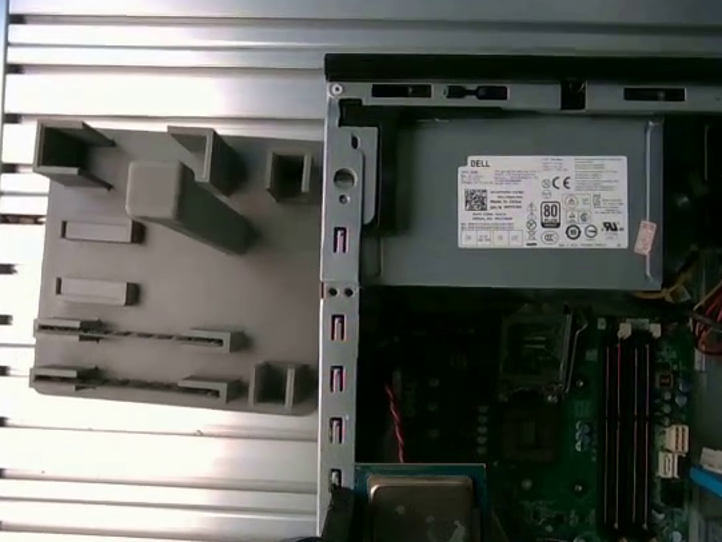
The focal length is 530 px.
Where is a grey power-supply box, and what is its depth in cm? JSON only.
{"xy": [515, 202], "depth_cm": 24.2}
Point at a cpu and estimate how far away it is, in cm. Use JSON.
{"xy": [419, 530], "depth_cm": 14.9}
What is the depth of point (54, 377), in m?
0.379
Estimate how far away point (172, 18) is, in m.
0.410
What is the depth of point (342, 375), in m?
0.227
